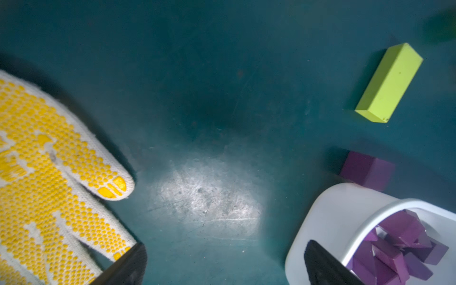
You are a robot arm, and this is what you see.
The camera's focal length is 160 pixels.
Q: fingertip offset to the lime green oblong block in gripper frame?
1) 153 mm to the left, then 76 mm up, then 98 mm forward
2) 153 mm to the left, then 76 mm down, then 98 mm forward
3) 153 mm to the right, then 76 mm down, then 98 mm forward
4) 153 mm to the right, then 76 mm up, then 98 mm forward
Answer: 4
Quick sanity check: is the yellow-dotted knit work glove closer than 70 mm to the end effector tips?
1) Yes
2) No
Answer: 2
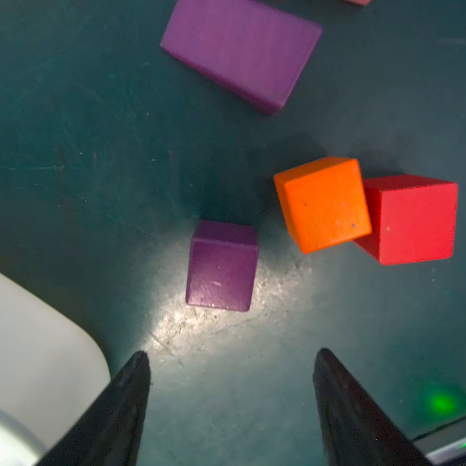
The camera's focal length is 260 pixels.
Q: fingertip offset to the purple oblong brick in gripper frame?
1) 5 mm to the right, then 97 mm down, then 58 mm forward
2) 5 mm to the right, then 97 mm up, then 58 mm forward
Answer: 2
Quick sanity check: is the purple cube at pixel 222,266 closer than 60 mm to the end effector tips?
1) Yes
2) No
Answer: 1
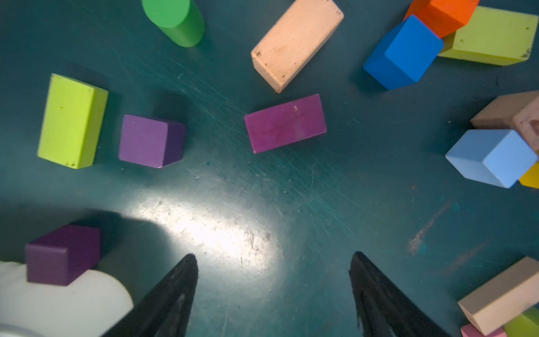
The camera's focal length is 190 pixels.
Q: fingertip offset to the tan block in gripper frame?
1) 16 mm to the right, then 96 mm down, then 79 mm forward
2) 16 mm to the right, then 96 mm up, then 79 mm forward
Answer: 2
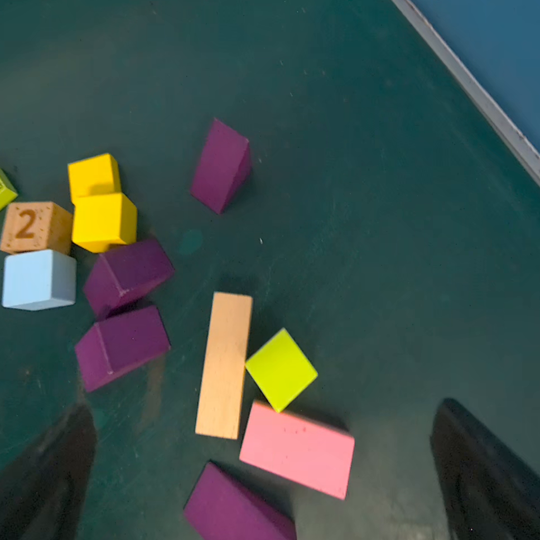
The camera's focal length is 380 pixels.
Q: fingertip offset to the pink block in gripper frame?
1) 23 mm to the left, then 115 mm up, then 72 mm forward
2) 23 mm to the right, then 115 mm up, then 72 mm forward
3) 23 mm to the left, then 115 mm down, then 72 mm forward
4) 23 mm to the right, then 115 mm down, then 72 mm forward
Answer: 4
